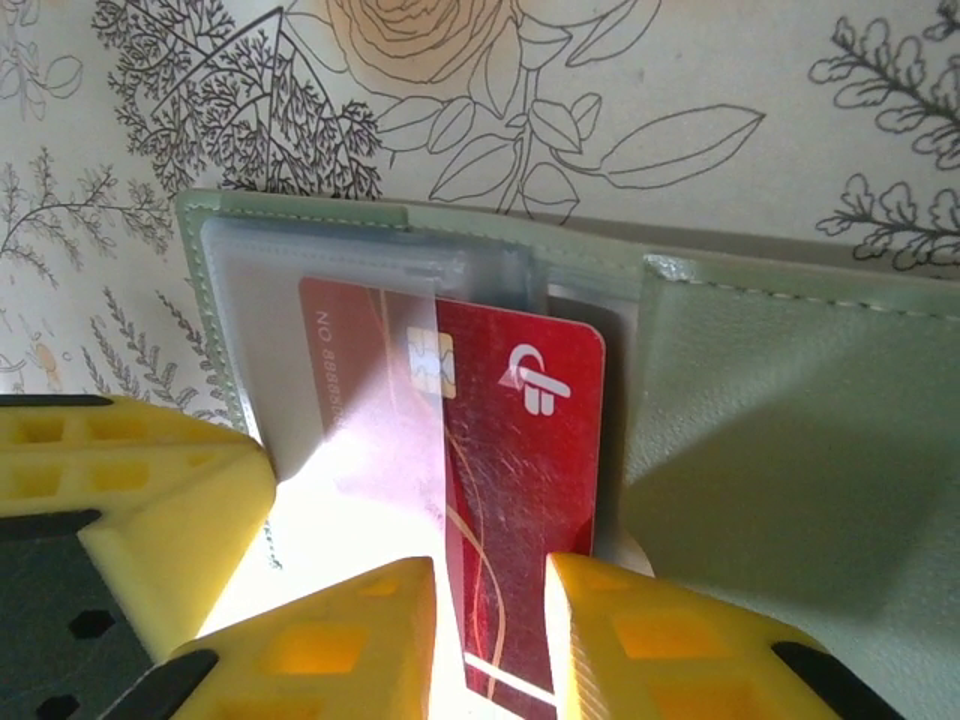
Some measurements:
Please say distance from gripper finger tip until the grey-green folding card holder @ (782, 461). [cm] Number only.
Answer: 4.7
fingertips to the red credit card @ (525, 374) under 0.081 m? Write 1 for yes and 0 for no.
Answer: 1
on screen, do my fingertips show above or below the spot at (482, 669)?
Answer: above
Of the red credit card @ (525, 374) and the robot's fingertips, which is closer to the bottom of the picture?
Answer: the robot's fingertips
